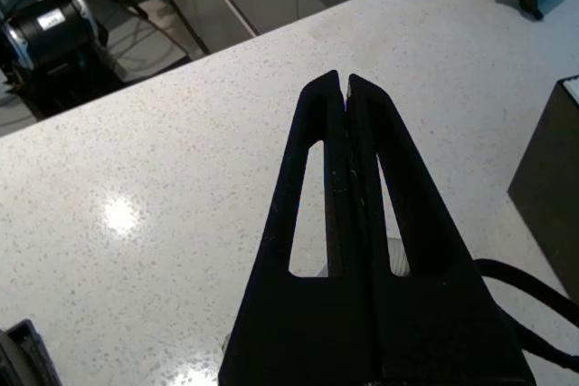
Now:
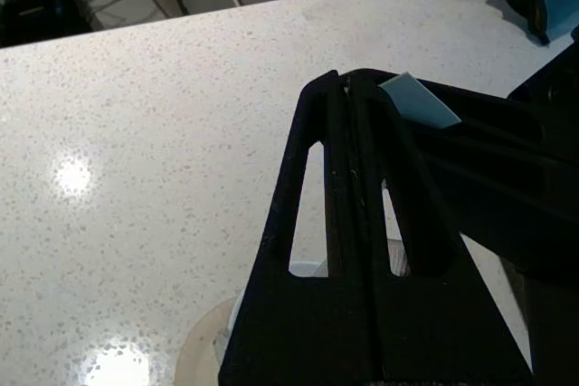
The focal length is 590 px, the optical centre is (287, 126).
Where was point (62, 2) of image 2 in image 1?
[84, 55]
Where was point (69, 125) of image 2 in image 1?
[123, 174]
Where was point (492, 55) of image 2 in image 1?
[491, 39]
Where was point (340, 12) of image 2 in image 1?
[344, 25]
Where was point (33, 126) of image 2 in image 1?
[93, 181]
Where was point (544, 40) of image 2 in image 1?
[537, 15]
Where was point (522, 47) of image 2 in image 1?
[518, 26]
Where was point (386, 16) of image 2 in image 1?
[387, 21]
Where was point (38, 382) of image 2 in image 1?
out of view
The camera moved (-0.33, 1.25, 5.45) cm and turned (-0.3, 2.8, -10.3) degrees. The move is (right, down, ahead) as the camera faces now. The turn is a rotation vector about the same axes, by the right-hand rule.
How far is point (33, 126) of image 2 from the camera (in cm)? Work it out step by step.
In image 1: (93, 181)
Lens distortion: small
Corrected for the turn = (93, 181) rotated by (0.3, -2.8, 10.3) degrees = (54, 140)
Shift in x = 54 - 33 = 21 px
Pixels from centre = 54 - 287 = -233 px
Depth = (focal length · move right - pixels from centre · move ahead) / shift = (590 · (-0.33) - (-233) · 5.45) / 21 = (-194.7 - (-1269.85)) / 21 = 1075.15 / 21 = 51.2 cm
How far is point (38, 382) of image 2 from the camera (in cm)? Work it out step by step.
In image 1: out of view, so can't triangulate
Estimated depth ≈ 38.5 cm
